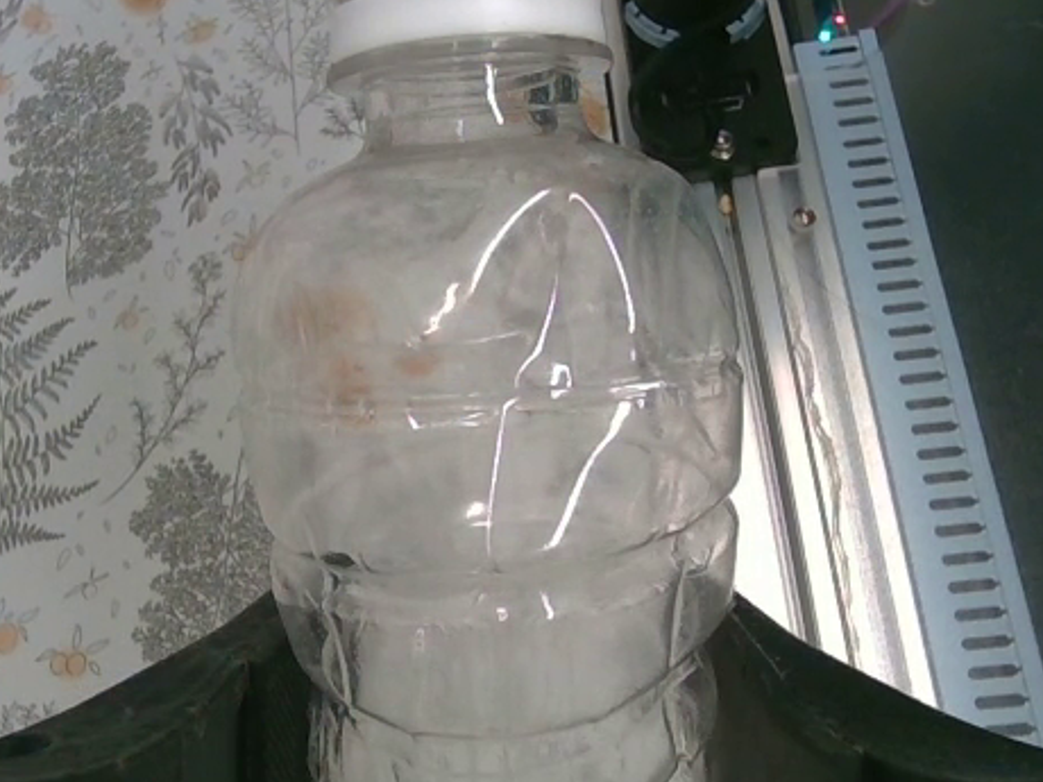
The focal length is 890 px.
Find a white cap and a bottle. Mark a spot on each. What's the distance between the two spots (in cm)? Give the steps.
White cap: at (447, 5), depth ≈ 8.5 cm
Bottle: at (486, 334), depth ≈ 8.8 cm
Offset across the image ≈ 3.2 cm
Depth offset = 8.8 − 8.5 = 0.3 cm
Total distance = √(offset across the image² + depth offset²) = √(3.2² + 0.3²) = 3.2 cm
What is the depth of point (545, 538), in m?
0.088
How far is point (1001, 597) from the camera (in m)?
0.343
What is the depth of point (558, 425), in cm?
8.8
